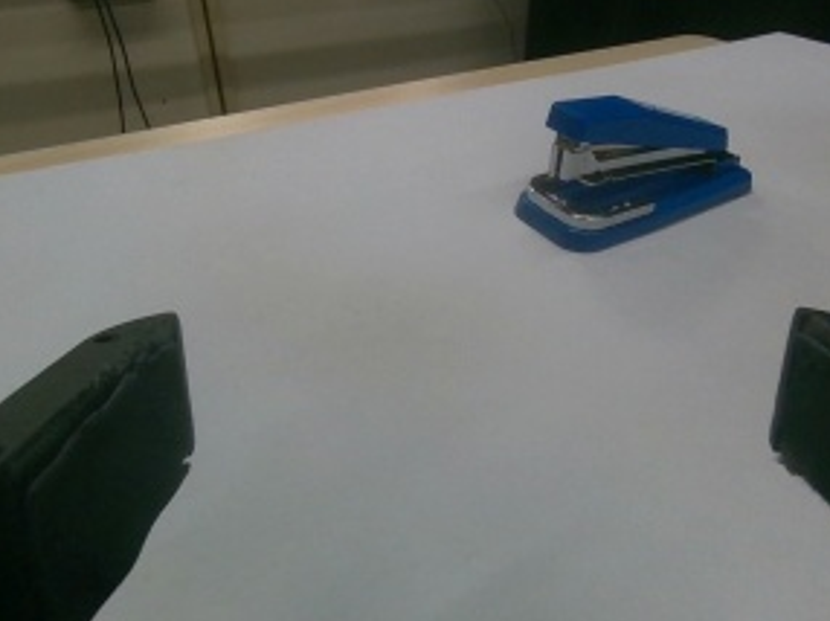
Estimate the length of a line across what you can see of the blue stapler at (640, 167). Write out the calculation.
Physical size ≈ 6.8 cm
Opposite edges: (622, 239), (657, 107)
Size in pixels = √((657 - 622)² + (239 - 107)²) = 137 px
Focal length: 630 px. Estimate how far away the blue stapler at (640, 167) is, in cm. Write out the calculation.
Distance from the camera = focal length × physical size / size in pixels = 630 × 6.8 / 137 = 31.3 cm
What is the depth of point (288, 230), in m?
0.32
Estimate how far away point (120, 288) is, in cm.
27.7
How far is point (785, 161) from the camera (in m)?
0.39
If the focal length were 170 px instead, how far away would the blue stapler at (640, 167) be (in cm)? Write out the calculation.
Distance from the camera = focal length × physical size / size in pixels = 170 × 6.8 / 137 = 8.4 cm
